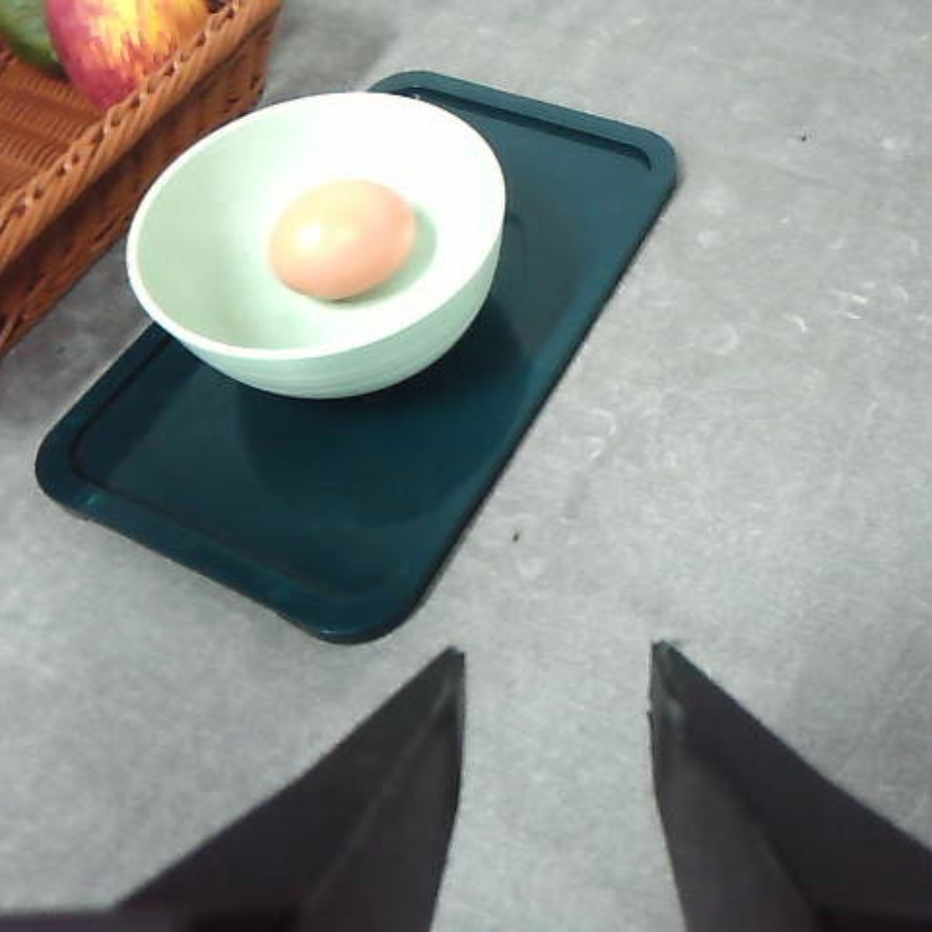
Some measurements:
Which way, left or right, should the red apple be dragged across the image to reach the tray near (329, 509)?
right

With the gripper camera view in mind, would the green bowl near (202, 280) be wider than 0.2 m? (Y/N)
N

Down or up in the picture: which way must the green bowl near (202, 280) go to end up at the red apple?
up

